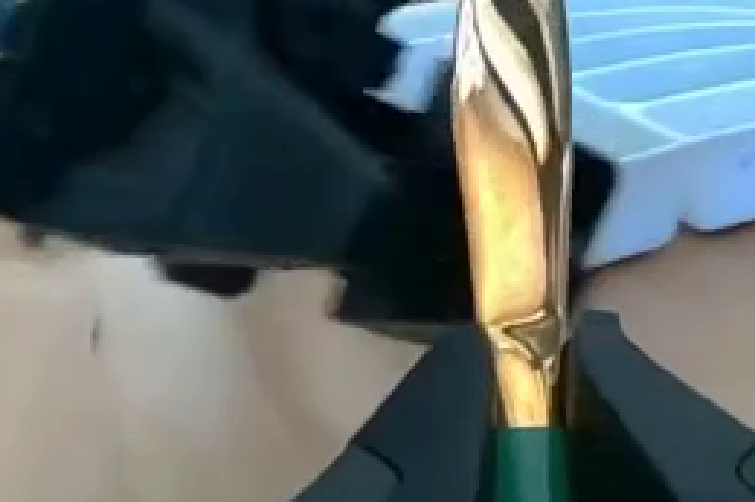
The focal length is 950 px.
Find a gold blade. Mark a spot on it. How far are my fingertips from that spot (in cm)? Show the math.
Where the fingertips would meet: pixel (519, 380), depth ~ 10.9 cm
Gold blade: pixel (512, 91), depth ~ 11.4 cm
Ahead = object depth - fingertip depth = 11.4 - 10.9 = 0.5 cm
Right of the fingertips ~ 0.0 cm
Down from the fingertips ~ -3.4 cm
Total distance = sqrt(ahead**2 + right**2 + down**2) = sqrt(0.5**2 + 0.0**2 + (-3.4)**2) = 3.4 cm
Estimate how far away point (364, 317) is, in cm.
19.2
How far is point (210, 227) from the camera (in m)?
0.14
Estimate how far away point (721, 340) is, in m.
0.32
